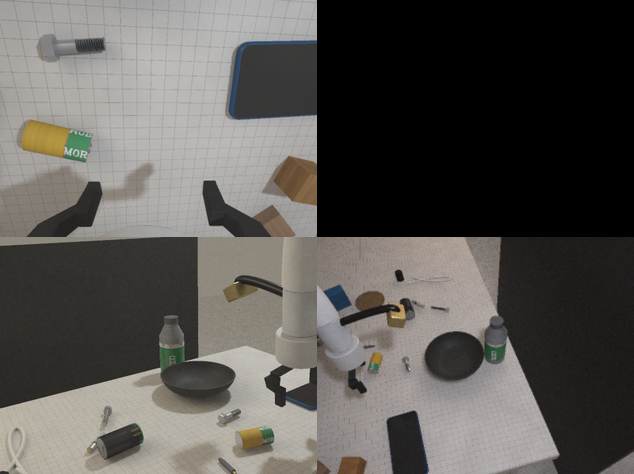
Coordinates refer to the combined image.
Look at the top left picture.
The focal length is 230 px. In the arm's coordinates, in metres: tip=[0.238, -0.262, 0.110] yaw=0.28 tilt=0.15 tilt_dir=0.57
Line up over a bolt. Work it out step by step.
Bolt: at (69, 46)
Spot straight below the gripper: (145, 143)
Error right in the image ≈ -0.050 m
Error up in the image ≈ 0.090 m
Image right, in the arm's axes = (cos(yaw), sin(yaw)) = (cos(0.28), sin(0.28)) = (0.961, 0.276)
Image up, in the arm's axes = (-sin(yaw), cos(yaw)) = (-0.276, 0.961)
Move = error right × image right + error up × image up = -0.050 × (0.961, 0.276) + 0.090 × (-0.276, 0.961) = (-0.073, 0.073) m
New position = tip + move = (0.238, -0.262) + (-0.073, 0.073) = (0.165, -0.189) m
Distance to move = √((-0.073)² + 0.073²) = 0.103 m
Lined up already (within 0.02 m)? 0.103 ≥ 0.02, so no
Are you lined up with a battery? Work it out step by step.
Battery: at (56, 141)
Spot straight below the gripper: (145, 143)
Error right in the image ≈ -0.072 m
Error up in the image ≈ 0.022 m
Image right, in the arm's axes = (cos(yaw), sin(yaw)) = (cos(0.28), sin(0.28)) = (0.961, 0.276)
Image up, in the arm's axes = (-sin(yaw), cos(yaw)) = (-0.276, 0.961)
Move = error right × image right + error up × image up = -0.072 × (0.961, 0.276) + 0.022 × (-0.276, 0.961) = (-0.075, 0.001) m
New position = tip + move = (0.238, -0.262) + (-0.075, 0.001) = (0.163, -0.261) m
Distance to move = √((-0.075)² + 0.001²) = 0.075 m
Lined up (within 0.02 m)? 0.075 ≥ 0.02, so no
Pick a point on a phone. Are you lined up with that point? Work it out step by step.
Phone: at (291, 78)
Spot straight below the gripper: (145, 143)
Error right in the image ≈ 0.132 m
Error up in the image ≈ 0.057 m
Image right, in the arm's axes = (cos(yaw), sin(yaw)) = (cos(0.28), sin(0.28)) = (0.961, 0.276)
Image up, in the arm's axes = (-sin(yaw), cos(yaw)) = (-0.276, 0.961)
Move = error right × image right + error up × image up = 0.132 × (0.961, 0.276) + 0.057 × (-0.276, 0.961) = (0.111, 0.091) m
New position = tip + move = (0.238, -0.262) + (0.111, 0.091) = (0.349, -0.171) m
Distance to move = √(0.111² + 0.091²) = 0.144 m
Lined up (within 0.02 m)? 0.144 ≥ 0.02, so no
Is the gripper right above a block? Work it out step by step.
Block: at (304, 181)
Spot straight below the gripper: (145, 143)
Error right in the image ≈ 0.153 m
Error up in the image ≈ -0.039 m
Image right, in the arm's axes = (cos(yaw), sin(yaw)) = (cos(0.28), sin(0.28)) = (0.961, 0.276)
Image up, in the arm's axes = (-sin(yaw), cos(yaw)) = (-0.276, 0.961)
Move = error right × image right + error up × image up = 0.153 × (0.961, 0.276) + (-0.039) × (-0.276, 0.961) = (0.158, 0.005) m
New position = tip + move = (0.238, -0.262) + (0.158, 0.005) = (0.396, -0.257) m
Distance to move = √(0.158² + 0.005²) = 0.158 m
Lined up (within 0.02 m)? 0.158 ≥ 0.02, so no
